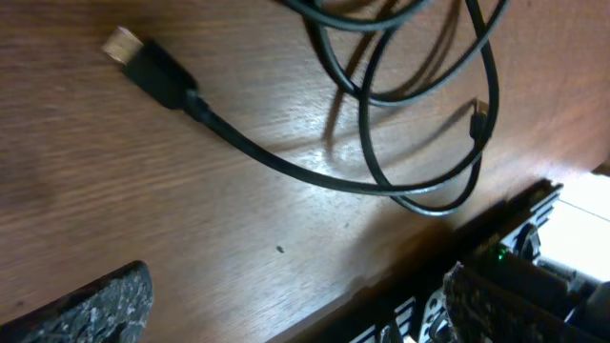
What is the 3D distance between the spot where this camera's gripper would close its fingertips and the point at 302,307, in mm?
127

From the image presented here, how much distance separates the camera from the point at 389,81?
176mm

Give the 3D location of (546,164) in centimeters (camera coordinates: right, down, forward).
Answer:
(31.1, -1.0, 39.6)

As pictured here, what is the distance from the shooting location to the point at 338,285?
0.223m

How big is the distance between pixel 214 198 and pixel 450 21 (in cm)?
17.2

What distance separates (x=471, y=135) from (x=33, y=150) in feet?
0.857

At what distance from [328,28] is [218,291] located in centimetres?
14.2

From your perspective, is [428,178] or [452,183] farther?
[452,183]

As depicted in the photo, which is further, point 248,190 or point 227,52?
point 248,190

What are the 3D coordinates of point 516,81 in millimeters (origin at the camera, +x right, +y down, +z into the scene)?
(181, -78, 264)

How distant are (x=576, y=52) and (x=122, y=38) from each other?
1.334ft

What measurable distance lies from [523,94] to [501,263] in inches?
6.31

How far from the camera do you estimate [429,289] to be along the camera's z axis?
267 millimetres

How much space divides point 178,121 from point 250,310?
11.9cm

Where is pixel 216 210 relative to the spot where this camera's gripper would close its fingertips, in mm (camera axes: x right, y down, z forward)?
(-40, -16, 48)

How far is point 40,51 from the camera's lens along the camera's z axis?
90 mm

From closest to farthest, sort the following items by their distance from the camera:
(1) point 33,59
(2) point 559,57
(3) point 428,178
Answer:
(1) point 33,59 → (3) point 428,178 → (2) point 559,57

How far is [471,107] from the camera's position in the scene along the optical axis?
9.33 inches

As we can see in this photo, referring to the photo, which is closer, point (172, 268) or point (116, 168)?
point (116, 168)

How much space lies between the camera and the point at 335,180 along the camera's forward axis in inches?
5.80

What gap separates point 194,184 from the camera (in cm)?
13.3

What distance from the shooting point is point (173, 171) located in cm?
12.5

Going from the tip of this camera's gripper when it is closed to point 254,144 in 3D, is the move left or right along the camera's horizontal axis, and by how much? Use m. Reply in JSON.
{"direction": "left", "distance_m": 0.020}

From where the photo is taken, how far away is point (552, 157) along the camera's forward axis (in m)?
0.398

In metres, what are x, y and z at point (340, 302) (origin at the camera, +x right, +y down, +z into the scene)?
(0.026, 0.099, 0.234)

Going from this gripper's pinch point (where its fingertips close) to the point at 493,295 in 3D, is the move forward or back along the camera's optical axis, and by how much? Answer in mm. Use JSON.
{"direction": "back", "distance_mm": 19}

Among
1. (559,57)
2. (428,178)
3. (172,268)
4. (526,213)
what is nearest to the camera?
(172,268)
